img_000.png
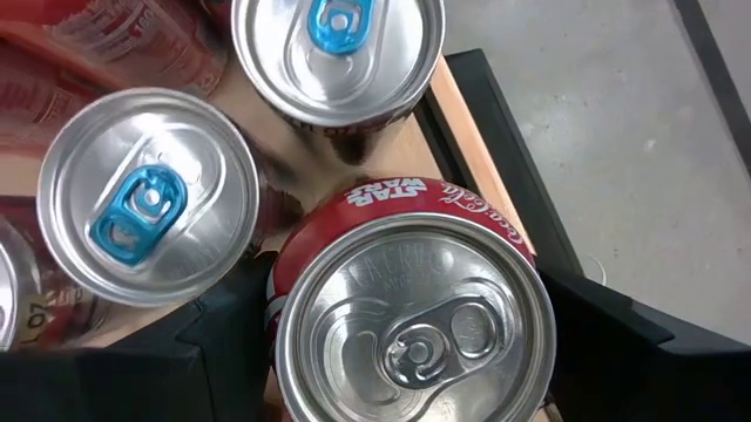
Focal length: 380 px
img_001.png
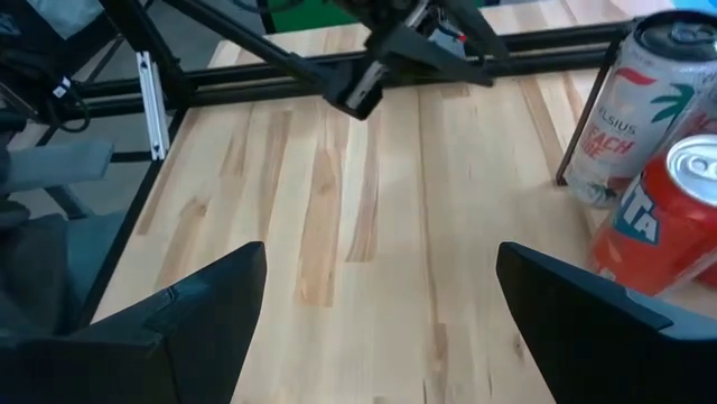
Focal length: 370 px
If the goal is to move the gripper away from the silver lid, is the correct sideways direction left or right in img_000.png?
Right
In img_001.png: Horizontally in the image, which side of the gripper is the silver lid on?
Right
